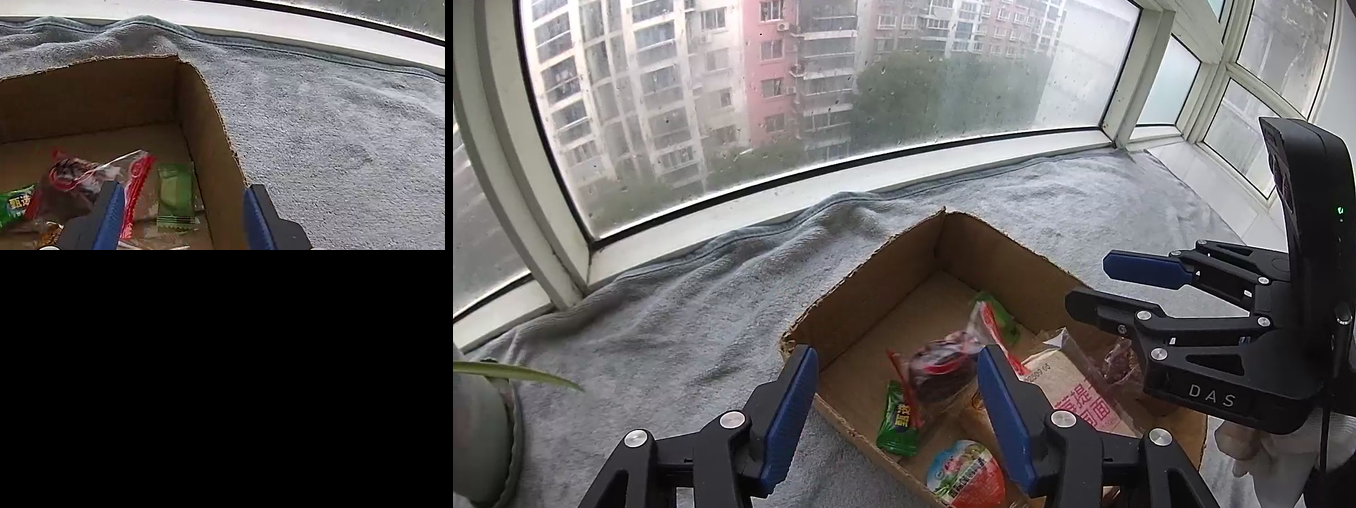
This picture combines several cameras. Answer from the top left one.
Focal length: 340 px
The green packet located at (177, 196) and the open cardboard box located at (210, 111) are 6 centimetres apart.
The green packet located at (177, 196) is roughly 2 centimetres across.
